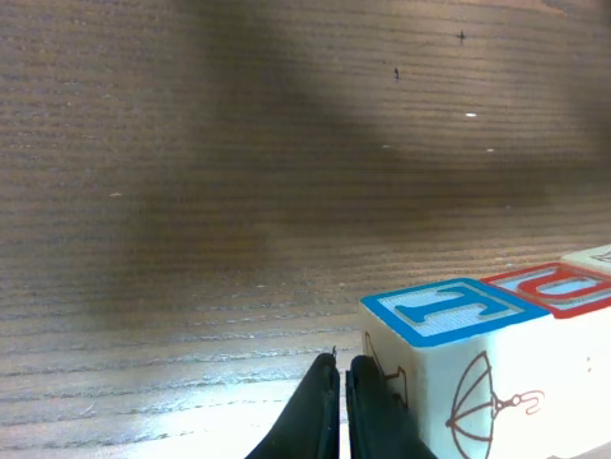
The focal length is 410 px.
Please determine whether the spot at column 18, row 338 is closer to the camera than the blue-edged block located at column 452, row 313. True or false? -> false
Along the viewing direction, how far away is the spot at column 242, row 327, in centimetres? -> 15.3 cm
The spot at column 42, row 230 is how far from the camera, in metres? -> 0.142 m
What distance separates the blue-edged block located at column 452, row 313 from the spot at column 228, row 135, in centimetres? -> 10.6 cm
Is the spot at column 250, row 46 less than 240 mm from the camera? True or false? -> true
